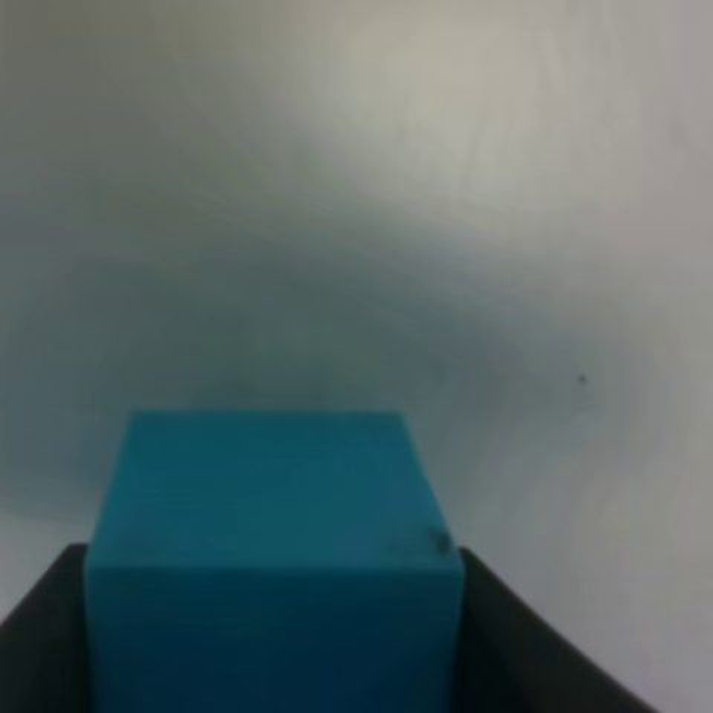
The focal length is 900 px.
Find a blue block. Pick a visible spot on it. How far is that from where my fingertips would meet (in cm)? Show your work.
Where the fingertips would meet: pixel (270, 581), depth ≈ 12.4 cm
Blue block: pixel (275, 565), depth ≈ 9.3 cm
Ahead = object depth − fingertip depth = 9.3 − 12.4 = -3.1 cm
Right of the fingertips ≈ 0.0 cm
Down from the fingertips ≈ -0.9 cm
Straight-line distance = √(ahead² + right² + down²) = √((-3.1)² + 0.0² + (-0.9)²) = 3.2 cm
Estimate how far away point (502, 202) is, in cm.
13.9
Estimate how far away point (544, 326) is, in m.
0.15
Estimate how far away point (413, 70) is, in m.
0.13
